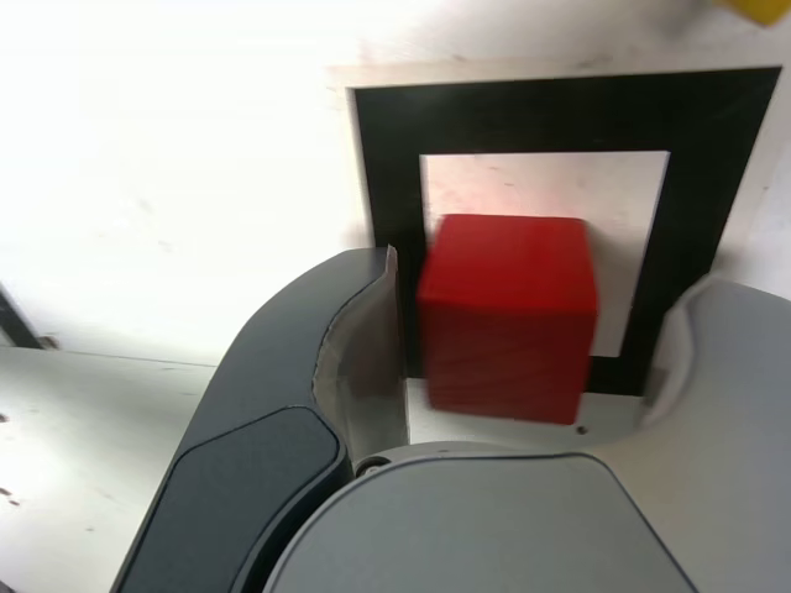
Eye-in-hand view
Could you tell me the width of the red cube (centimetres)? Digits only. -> 3.9
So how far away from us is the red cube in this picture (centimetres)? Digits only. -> 10.9
